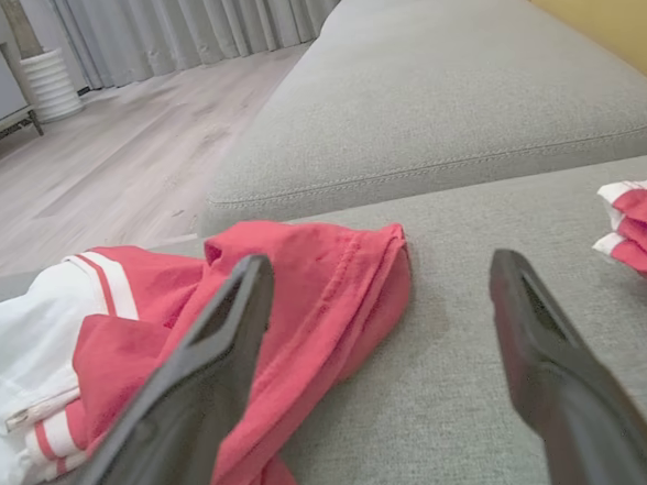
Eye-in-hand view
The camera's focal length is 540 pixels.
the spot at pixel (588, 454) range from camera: 7 cm
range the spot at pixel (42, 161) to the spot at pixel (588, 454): 273 cm
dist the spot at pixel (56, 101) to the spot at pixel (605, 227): 344 cm
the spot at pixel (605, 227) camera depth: 29 cm
